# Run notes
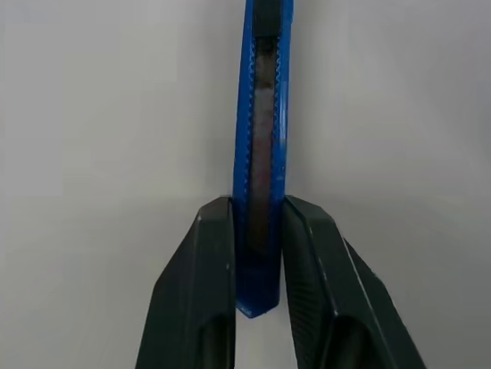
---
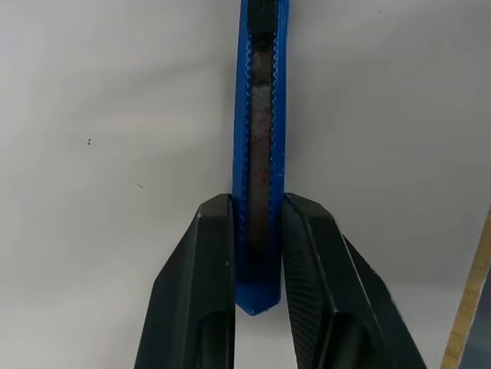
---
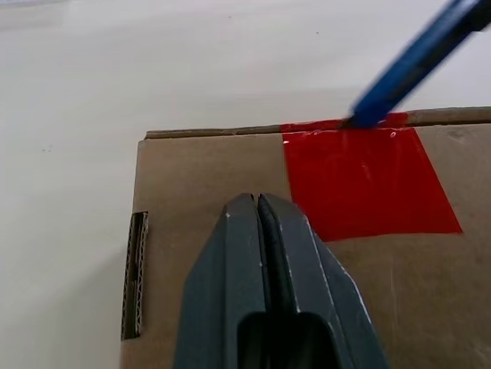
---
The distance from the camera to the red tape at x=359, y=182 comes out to 4 in.
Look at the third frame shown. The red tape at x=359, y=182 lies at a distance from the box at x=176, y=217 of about 2 in.
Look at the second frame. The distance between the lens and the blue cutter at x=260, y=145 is 4 in.
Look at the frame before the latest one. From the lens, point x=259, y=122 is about 4 in away.
